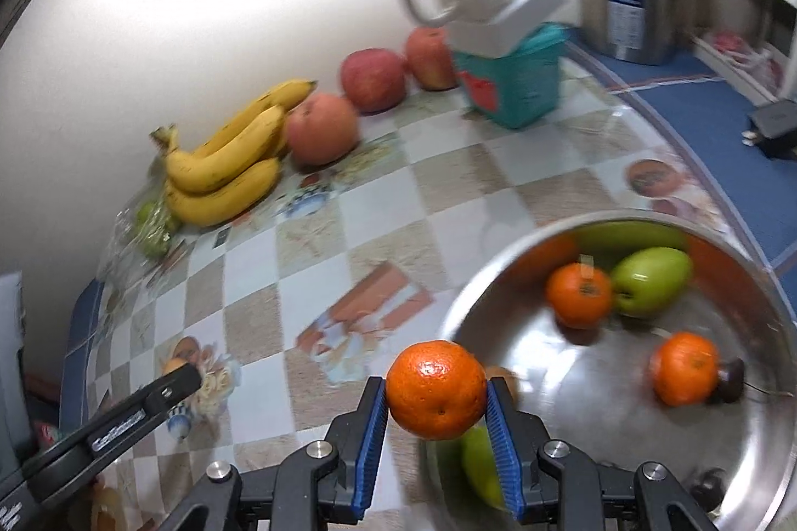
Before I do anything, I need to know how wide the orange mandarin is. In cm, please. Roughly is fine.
3
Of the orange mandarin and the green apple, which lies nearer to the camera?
orange mandarin
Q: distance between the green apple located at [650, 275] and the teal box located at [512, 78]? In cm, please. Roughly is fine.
17
